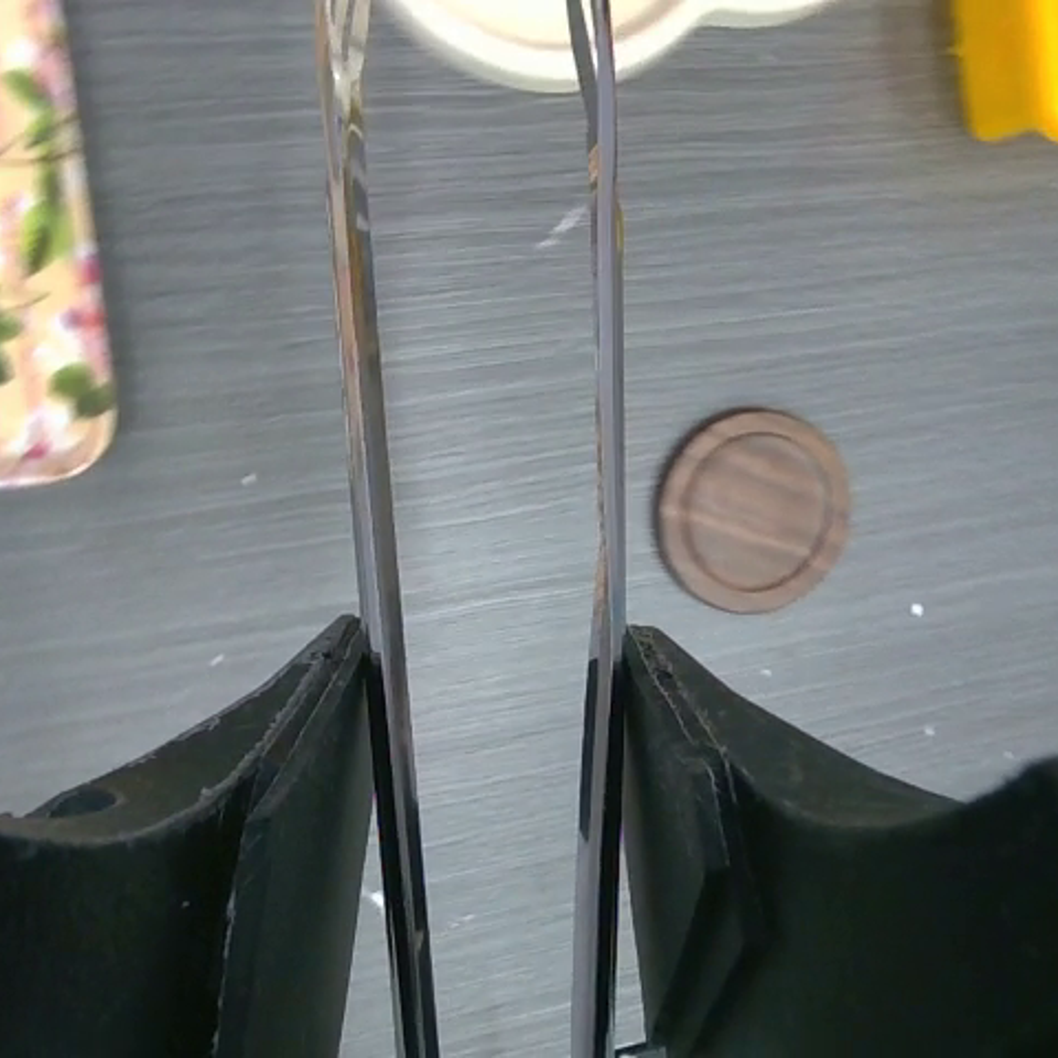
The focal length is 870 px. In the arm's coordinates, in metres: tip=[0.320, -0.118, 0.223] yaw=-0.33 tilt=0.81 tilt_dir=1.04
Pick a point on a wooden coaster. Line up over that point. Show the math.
Wooden coaster: at (754, 490)
Spot straight below the gripper: (402, 532)
Error right in the picture ≈ 0.151 m
Error up in the picture ≈ 0.016 m
Picture right, in the arm's axes = (cos(yaw), sin(yaw)) = (cos(-0.33), sin(-0.33)) = (0.946, -0.324)
Picture up, in the arm's axes = (-sin(yaw), cos(yaw)) = (0.324, 0.946)
Move = error right * picture right + error up * picture up = 0.151 * (0.946, -0.324) + 0.016 * (0.324, 0.946) = (0.148, -0.034) m
Target = tip + move = (0.320, -0.118) + (0.148, -0.034) = (0.468, -0.152) m
Length of the move = sqrt(0.148^2 + (-0.034)^2) = 0.152 m
Lined up before the move (within 0.02 m)? 0.152 >= 0.02, so no
